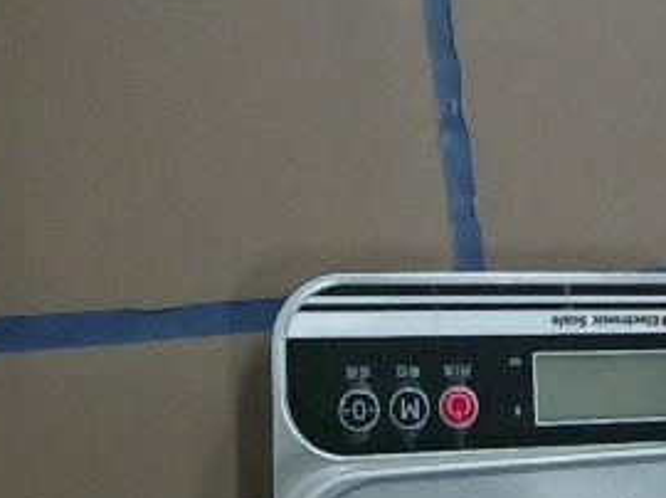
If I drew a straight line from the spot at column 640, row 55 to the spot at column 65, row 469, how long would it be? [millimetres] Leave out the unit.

223

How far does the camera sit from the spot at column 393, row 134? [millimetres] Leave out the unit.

359

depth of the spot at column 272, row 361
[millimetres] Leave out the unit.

323

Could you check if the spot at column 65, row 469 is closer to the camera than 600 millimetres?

Yes.

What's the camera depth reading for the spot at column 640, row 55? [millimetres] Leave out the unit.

380

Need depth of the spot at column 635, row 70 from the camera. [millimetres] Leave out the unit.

378

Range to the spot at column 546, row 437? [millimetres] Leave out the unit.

333

